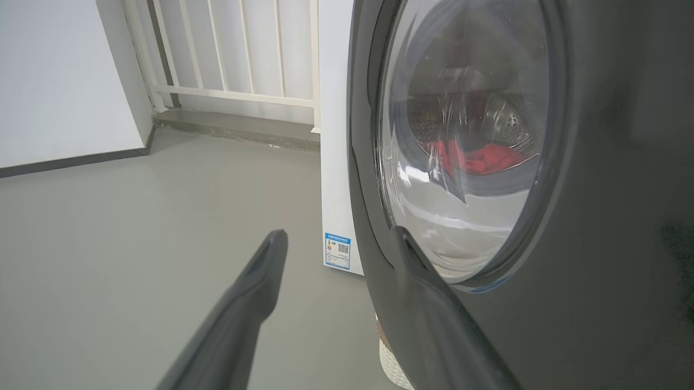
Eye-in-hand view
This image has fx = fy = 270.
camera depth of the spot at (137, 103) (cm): 120
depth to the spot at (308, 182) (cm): 108
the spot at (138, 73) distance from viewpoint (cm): 122
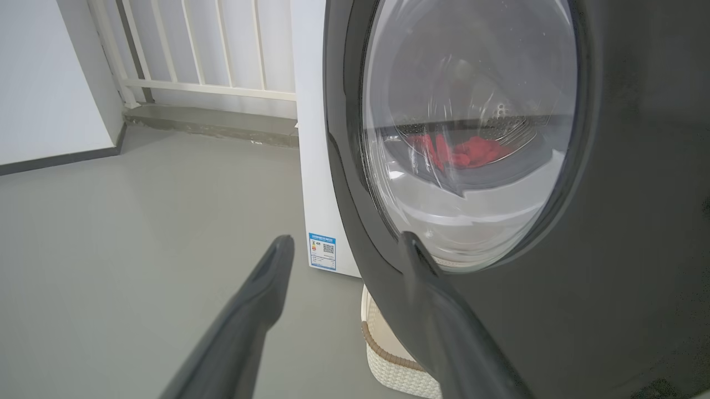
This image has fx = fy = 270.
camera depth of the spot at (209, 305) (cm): 58
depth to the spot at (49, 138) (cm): 102
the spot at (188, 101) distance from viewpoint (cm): 132
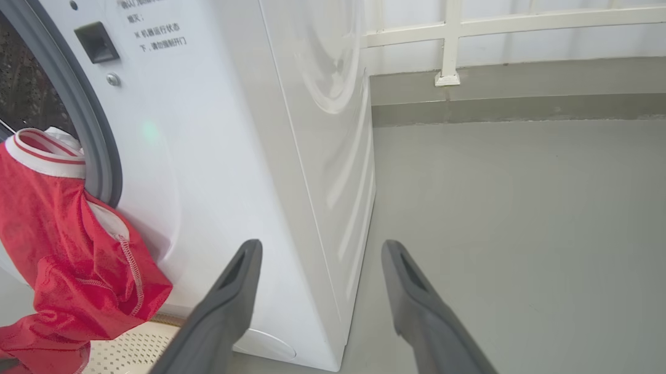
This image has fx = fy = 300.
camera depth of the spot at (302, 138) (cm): 24
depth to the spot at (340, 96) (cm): 34
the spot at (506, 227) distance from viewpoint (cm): 57
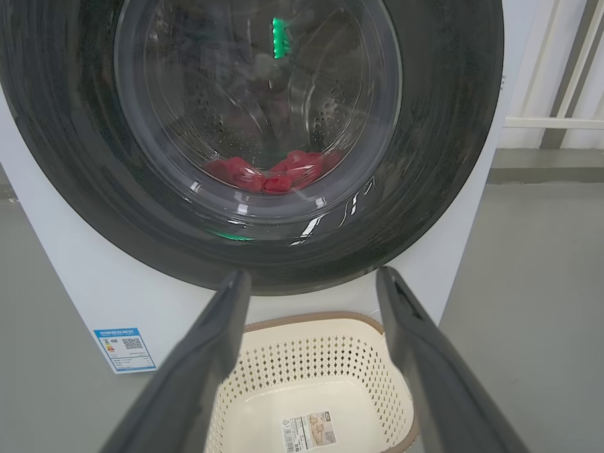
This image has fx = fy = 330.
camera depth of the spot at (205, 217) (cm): 40
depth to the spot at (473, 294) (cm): 71
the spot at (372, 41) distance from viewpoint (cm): 34
